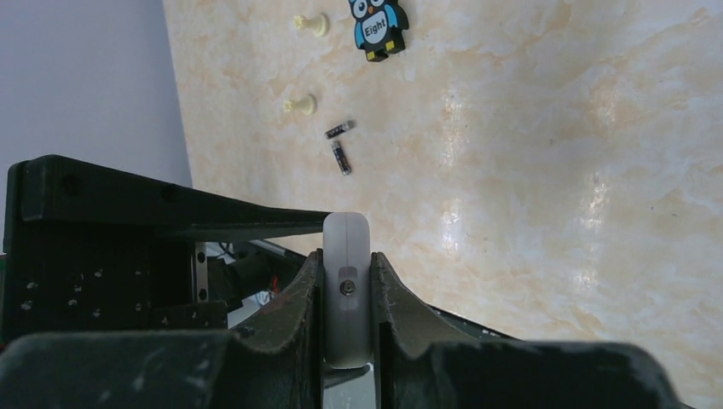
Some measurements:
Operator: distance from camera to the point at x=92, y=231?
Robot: Around 5.3in
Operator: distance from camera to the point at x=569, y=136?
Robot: Around 11.0in
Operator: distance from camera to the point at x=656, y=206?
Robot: Around 10.0in
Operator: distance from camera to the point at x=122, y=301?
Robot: Around 5.7in
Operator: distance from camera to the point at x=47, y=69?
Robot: Around 23.7in
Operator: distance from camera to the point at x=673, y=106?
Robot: Around 9.3in
